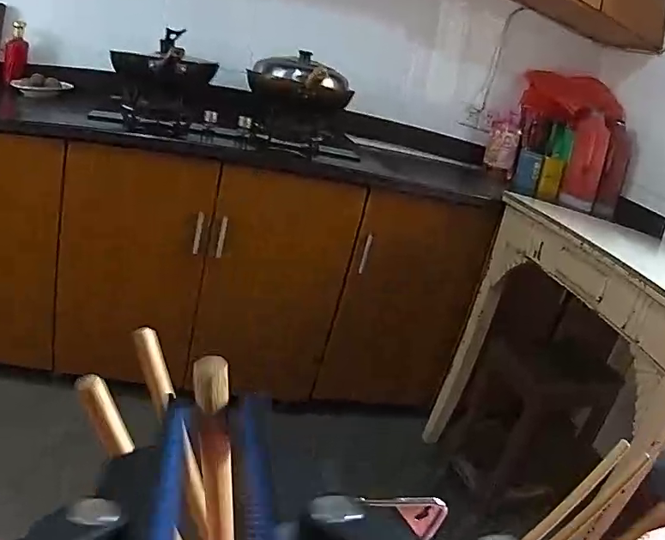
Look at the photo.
* **measured depth of the surface at (242, 276):** 1.34 m
* **measured depth of the surface at (211, 413):** 0.12 m
* **measured depth of the surface at (467, 361):** 1.52 m
* **measured depth of the surface at (237, 334):** 1.41 m
